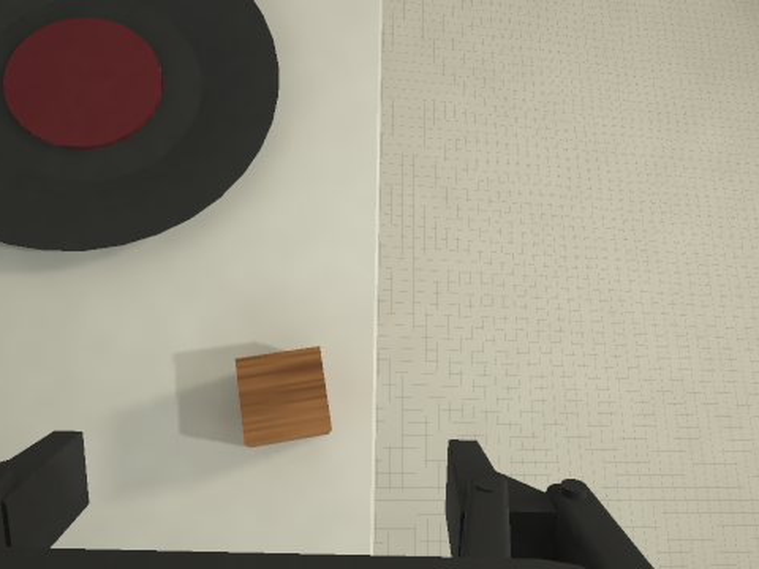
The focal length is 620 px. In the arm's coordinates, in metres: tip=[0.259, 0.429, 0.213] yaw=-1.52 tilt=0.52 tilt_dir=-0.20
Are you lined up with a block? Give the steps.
Block: at (282, 397)
Spot straight below the gripper: (286, 470)
Gap right in the image ≈ -0.003 m
Gap up in the image ≈ 0.034 m
Image right, in the arm's axes = (cos(yaw), sin(yaw)) = (cos(-1.52), sin(-1.52)) = (0.051, -0.999)
Image up, in the arm's axes = (-sin(yaw), cos(yaw)) = (0.999, 0.051)
Move = gap right × image right + gap up × image up = -0.003 × (0.051, -0.999) + 0.034 × (0.999, 0.051) = (0.034, 0.005) m
New position = tip + move = (0.259, 0.429) + (0.034, 0.005) = (0.293, 0.434) m
Distance to move = √(0.034² + 0.005²) = 0.034 m
Lined up (within 0.02 m)? 0.034 ≥ 0.02, so no
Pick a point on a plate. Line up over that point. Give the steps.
Plate: at (56, 185)
Spot straight below the gripper: (286, 470)
Gap right in the image ≈ -0.139 m
Gap up in the image ≈ 0.152 m
Image right, in the arm's axes = (cos(yaw), sin(yaw)) = (cos(-1.52), sin(-1.52)) = (0.051, -0.999)
Image up, in the arm's axes = (-sin(yaw), cos(yaw)) = (0.999, 0.051)
Move = gap right × image right + gap up × image up = -0.139 × (0.051, -0.999) + 0.152 × (0.999, 0.051) = (0.145, 0.147) m
New position = tip + move = (0.259, 0.429) + (0.145, 0.147) = (0.404, 0.576) m
Distance to move = √(0.145² + 0.147²) = 0.206 m
Lined up to begin with (within 0.02 m)? 0.206 ≥ 0.02, so no
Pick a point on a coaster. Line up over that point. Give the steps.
Coaster: at (83, 82)
Spot straight below the gripper: (286, 470)
Gap right in the image ≈ -0.134 m
Gap up in the image ≈ 0.219 m
Image right, in the arm's axes = (cos(yaw), sin(yaw)) = (cos(-1.52), sin(-1.52)) = (0.051, -0.999)
Image up, in the arm's axes = (-sin(yaw), cos(yaw)) = (0.999, 0.051)
Move = gap right × image right + gap up × image up = -0.134 × (0.051, -0.999) + 0.219 × (0.999, 0.051) = (0.212, 0.145) m
New position = tip + move = (0.259, 0.429) + (0.212, 0.145) = (0.471, 0.574) m
Distance to move = √(0.212² + 0.145²) = 0.257 m
Lined up to begin with (within 0.02 m)? 0.257 ≥ 0.02, so no
